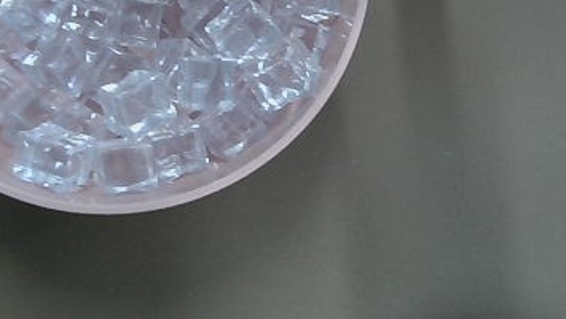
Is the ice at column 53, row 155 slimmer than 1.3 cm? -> No
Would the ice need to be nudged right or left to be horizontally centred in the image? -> right
